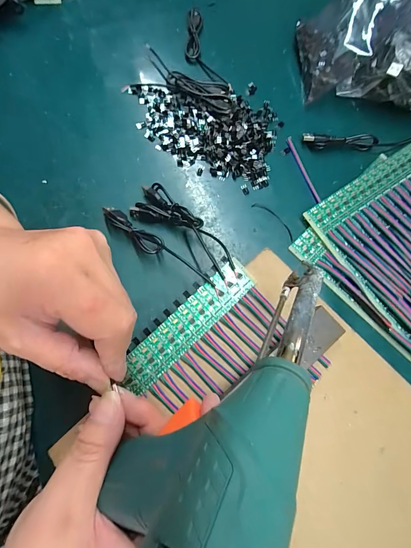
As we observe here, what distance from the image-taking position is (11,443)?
0.712ft

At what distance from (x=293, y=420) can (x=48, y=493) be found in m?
0.12

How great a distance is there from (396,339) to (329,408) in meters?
0.11

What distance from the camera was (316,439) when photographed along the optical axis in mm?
254

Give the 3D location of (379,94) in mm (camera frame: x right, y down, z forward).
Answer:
(220, -227, 368)

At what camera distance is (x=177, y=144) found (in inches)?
13.68

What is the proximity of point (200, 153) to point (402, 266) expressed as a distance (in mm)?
255

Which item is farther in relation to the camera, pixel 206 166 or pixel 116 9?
pixel 116 9

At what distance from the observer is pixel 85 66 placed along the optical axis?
1.221 feet

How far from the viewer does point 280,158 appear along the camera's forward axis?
1.153 ft

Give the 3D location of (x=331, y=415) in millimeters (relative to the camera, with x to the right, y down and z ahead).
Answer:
(108, 121, 258)

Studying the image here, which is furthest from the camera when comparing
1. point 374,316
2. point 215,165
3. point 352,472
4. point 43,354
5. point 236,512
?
point 215,165

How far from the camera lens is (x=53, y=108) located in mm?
353

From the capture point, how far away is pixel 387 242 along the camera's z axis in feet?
1.05

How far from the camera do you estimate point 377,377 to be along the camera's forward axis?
0.26 metres

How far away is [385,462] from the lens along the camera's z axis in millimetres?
249

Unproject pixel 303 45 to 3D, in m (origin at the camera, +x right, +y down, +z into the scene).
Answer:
(0.128, -0.301, 0.379)

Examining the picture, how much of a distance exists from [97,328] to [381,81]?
42.3cm

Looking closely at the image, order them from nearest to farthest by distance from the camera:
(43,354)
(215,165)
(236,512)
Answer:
(236,512) → (43,354) → (215,165)

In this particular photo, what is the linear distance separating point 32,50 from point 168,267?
0.34m

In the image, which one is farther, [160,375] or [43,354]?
[160,375]

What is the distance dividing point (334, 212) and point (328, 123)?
0.12 meters

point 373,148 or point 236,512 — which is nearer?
point 236,512
